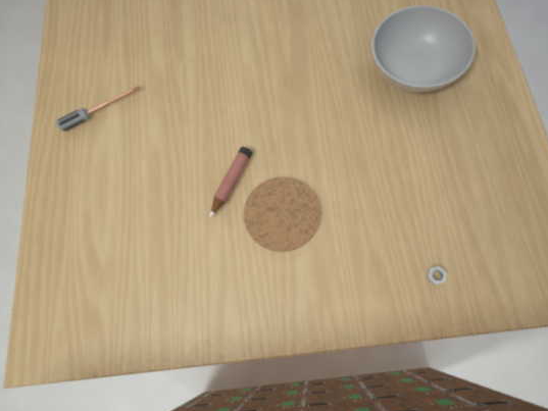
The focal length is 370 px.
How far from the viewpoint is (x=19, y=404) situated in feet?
4.191

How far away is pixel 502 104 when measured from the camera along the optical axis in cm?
49.7

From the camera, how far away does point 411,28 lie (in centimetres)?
52.8

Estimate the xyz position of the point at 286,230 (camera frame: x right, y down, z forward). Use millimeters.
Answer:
(15, 33, 470)

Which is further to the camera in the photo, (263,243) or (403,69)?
(403,69)

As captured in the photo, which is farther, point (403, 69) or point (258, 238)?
point (403, 69)

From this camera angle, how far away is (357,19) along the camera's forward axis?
1.859 feet

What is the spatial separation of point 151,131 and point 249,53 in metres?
0.190

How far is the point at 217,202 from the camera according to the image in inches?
18.90

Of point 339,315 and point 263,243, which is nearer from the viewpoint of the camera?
point 339,315

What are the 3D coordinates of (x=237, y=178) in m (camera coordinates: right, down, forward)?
(-0.049, -0.035, 0.491)

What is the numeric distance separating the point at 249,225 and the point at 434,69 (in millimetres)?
339

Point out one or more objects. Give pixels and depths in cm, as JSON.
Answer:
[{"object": "bowl", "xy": [422, 48], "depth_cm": 53.3}, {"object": "marker", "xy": [231, 178], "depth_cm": 48.6}, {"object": "coaster", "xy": [282, 213], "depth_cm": 47.8}, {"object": "screwdriver", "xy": [85, 113], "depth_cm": 54.7}]

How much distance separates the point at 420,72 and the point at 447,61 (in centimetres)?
3.8

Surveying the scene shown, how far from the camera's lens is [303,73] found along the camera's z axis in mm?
546

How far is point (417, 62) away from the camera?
0.527 m

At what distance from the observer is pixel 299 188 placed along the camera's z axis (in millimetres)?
486

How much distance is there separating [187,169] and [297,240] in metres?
0.185
